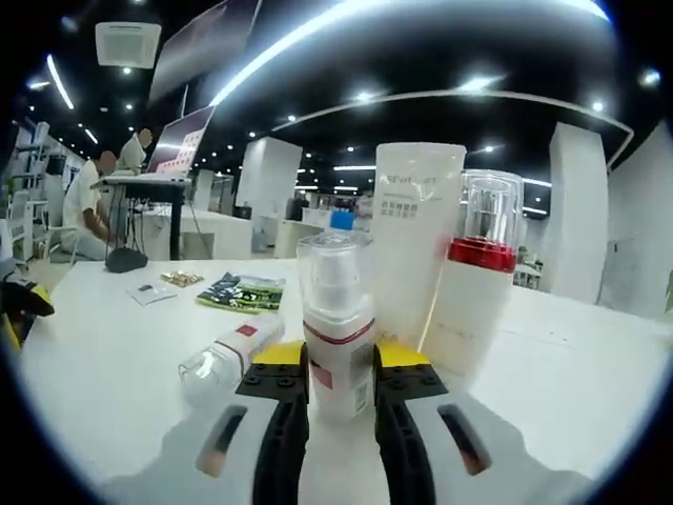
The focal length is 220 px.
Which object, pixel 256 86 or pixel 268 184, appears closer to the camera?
pixel 256 86

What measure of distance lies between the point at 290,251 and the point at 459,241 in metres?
3.590

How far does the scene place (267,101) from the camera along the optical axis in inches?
118.49

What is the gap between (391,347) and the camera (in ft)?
0.337

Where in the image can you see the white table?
(590, 357)

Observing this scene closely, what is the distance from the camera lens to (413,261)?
11.9 cm

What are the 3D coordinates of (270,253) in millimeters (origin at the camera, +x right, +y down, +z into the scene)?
(-1300, 112, 3976)

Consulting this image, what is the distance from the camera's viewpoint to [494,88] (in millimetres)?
1496

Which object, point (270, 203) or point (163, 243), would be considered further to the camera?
point (270, 203)

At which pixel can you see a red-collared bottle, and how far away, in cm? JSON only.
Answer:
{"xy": [474, 288], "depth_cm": 9.0}

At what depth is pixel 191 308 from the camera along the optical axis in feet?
0.735

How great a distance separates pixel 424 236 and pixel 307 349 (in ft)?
0.284

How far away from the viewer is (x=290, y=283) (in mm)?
402

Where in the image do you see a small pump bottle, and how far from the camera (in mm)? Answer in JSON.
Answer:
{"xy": [335, 326], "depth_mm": 91}

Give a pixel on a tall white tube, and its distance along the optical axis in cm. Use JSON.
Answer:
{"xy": [416, 246], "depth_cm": 11.8}

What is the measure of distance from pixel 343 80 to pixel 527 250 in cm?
445.3

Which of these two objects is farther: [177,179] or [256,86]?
[256,86]

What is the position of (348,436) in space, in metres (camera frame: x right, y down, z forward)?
(0.005, 0.118, 0.102)

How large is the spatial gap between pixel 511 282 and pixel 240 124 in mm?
4969

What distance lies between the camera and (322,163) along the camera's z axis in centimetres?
509.0

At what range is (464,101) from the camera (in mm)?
2095
